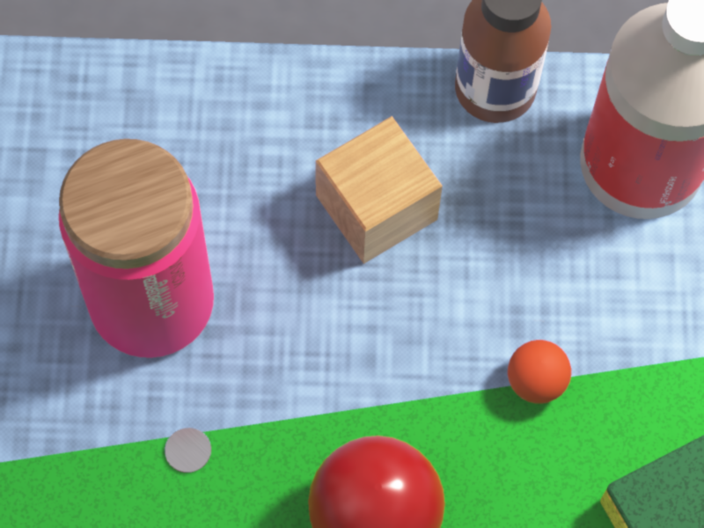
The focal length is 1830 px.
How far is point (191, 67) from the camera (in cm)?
102.0
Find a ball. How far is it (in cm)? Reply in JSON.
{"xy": [376, 487], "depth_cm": 86.4}
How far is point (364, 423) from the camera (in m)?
0.945
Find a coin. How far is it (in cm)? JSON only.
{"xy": [187, 450], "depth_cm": 93.7}
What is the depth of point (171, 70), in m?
1.019
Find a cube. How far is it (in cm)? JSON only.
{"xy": [377, 189], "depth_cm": 94.2}
